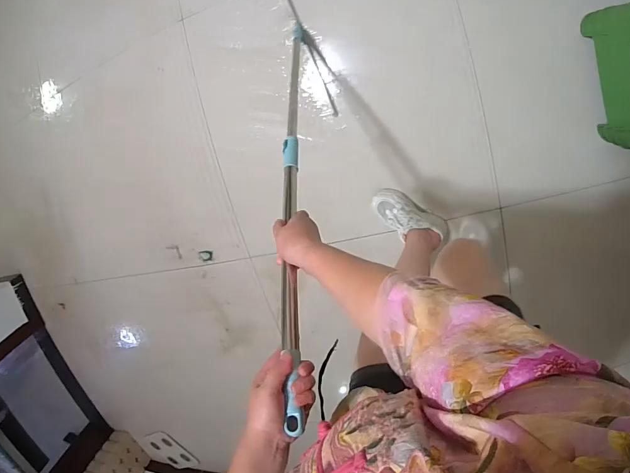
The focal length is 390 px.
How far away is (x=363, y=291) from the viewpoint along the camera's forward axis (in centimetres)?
38.6

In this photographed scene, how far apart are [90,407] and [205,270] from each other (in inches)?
65.20

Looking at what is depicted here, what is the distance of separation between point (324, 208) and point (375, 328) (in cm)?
74.4

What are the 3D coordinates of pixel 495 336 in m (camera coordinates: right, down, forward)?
(0.116, 0.069, 0.228)

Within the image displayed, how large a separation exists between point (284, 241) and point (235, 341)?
102.9 centimetres

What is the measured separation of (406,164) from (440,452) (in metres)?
0.936

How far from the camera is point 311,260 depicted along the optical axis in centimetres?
46.0

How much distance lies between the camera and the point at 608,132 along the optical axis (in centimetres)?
78.9

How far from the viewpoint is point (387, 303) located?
1.089ft

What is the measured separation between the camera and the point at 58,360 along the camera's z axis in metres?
1.932

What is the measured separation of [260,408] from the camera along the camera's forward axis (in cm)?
39.5

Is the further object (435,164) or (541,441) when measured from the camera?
(435,164)

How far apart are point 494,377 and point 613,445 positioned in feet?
0.319

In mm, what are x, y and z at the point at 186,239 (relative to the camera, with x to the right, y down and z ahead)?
(-462, 18, 1331)

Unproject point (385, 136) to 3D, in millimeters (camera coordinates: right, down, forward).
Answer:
(193, -279, 1037)

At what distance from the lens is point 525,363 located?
0.614ft

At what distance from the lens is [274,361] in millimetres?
428

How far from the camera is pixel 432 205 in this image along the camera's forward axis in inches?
41.53

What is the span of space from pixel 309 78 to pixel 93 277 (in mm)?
1270
